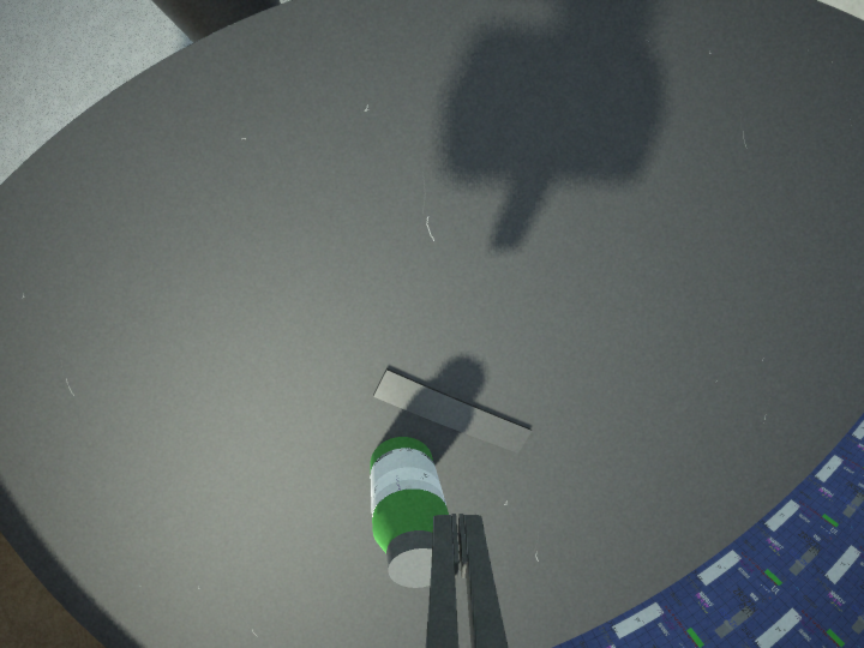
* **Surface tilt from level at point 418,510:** 66°
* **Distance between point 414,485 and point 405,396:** 6.0 cm
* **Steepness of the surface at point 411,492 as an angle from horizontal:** 90°
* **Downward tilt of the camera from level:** 74°
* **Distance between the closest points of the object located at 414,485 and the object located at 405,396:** 1.8 cm
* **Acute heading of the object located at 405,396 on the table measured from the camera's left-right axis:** 28°
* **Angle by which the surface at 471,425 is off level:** 0°
